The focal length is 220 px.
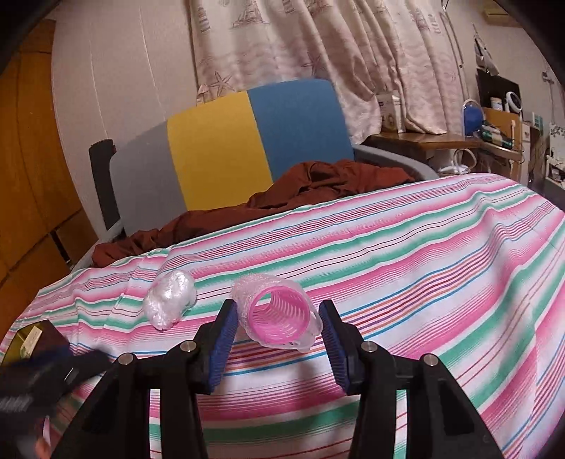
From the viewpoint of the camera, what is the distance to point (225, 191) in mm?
835

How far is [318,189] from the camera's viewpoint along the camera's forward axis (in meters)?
0.510

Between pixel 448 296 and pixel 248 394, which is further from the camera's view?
pixel 448 296

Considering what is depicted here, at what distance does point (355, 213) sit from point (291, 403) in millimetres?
274

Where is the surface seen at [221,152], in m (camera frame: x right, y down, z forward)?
(-0.222, -0.372, 0.783)

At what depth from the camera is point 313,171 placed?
52.7 centimetres

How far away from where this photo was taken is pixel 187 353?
0.070 m

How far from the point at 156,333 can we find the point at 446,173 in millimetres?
1075

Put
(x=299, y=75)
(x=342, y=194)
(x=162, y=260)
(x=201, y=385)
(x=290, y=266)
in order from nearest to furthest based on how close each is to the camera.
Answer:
1. (x=201, y=385)
2. (x=290, y=266)
3. (x=162, y=260)
4. (x=342, y=194)
5. (x=299, y=75)

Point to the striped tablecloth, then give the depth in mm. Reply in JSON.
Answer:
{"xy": [424, 268], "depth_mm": 188}

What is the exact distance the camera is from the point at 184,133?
75.5 centimetres

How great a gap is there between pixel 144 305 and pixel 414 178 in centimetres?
64.2

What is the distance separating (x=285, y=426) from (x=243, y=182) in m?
0.825

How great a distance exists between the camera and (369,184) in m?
0.514

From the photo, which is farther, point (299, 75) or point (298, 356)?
point (299, 75)

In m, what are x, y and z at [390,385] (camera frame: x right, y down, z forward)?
(0.037, 0.045, 0.052)

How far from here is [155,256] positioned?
1.178 feet

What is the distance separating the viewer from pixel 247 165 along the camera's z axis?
2.648ft
